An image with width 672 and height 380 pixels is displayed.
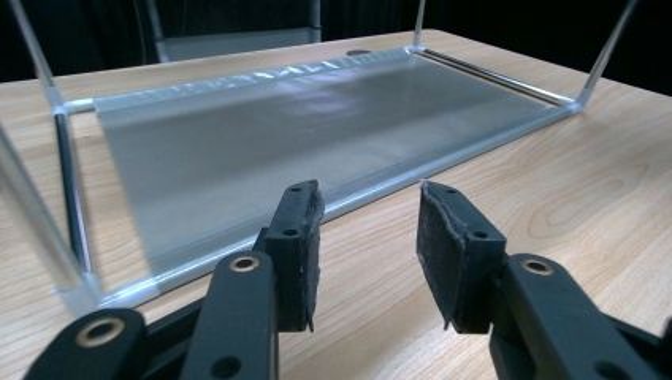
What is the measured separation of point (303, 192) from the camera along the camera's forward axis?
9.7 centimetres

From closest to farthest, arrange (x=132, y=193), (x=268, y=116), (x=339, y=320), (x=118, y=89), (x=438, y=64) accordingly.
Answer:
1. (x=339, y=320)
2. (x=132, y=193)
3. (x=268, y=116)
4. (x=118, y=89)
5. (x=438, y=64)

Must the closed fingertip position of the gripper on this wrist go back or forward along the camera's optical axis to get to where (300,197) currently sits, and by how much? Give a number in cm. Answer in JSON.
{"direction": "back", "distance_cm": 2.0}

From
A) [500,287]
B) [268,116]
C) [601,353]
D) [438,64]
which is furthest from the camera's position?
[438,64]

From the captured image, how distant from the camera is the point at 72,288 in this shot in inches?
6.56

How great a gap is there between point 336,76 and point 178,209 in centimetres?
29.0

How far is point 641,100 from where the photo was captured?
433mm

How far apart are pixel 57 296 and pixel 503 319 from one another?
205mm

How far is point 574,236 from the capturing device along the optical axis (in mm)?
226

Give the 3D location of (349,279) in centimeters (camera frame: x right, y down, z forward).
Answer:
(0.7, 4.9, 19.0)

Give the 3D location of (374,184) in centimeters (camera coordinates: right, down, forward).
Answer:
(2.9, -0.5, 26.1)

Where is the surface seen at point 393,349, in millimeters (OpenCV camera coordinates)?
(26, 74, 159)

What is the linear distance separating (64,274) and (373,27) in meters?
2.368

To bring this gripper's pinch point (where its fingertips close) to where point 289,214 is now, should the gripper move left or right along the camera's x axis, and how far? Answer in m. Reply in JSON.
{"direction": "left", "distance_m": 0.021}

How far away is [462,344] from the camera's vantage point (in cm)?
16.2

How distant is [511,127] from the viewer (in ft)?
1.154

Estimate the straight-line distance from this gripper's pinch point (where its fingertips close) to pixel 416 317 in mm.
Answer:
87

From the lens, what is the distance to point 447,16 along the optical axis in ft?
4.637

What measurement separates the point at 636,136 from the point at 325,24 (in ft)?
6.625

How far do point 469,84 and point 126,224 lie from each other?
0.418 m

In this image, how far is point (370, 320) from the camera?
0.171 m

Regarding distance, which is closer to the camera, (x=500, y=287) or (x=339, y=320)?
(x=500, y=287)

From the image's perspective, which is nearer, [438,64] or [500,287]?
[500,287]

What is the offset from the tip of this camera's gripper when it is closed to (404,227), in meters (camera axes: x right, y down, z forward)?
(0.035, 0.016, 0.112)

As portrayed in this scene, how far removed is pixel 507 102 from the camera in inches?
16.09

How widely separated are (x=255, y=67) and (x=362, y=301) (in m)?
0.383
